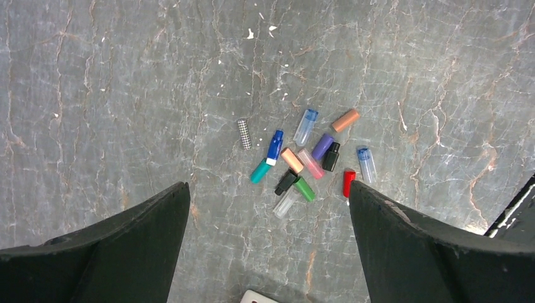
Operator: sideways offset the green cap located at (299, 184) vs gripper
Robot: Measured sideways from the fingers, the position of the green cap located at (299, 184) is 0.036 m right.
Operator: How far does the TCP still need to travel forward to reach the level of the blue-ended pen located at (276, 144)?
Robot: The remaining forward travel before the fingers are even with the blue-ended pen located at (276, 144) is 0.127 m.
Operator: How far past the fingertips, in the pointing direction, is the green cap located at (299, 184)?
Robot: The approach depth from the fingertips to the green cap located at (299, 184) is about 0.096 m.
